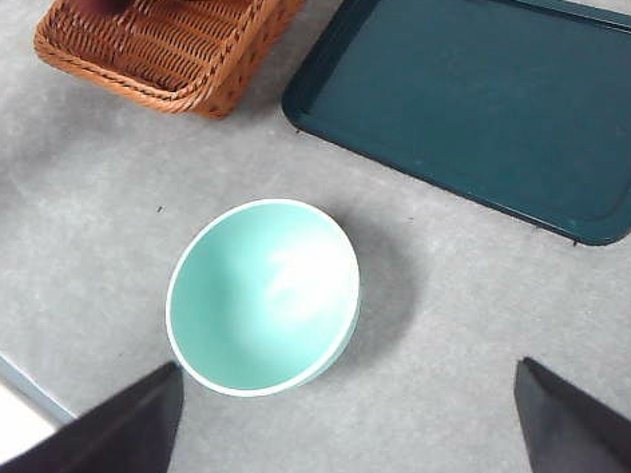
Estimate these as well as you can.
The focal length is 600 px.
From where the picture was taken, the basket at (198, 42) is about 520 millimetres away.
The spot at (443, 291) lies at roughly 375 millimetres from the camera.
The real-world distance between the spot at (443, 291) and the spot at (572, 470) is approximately 283 millimetres.
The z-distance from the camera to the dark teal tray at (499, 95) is 411 millimetres.
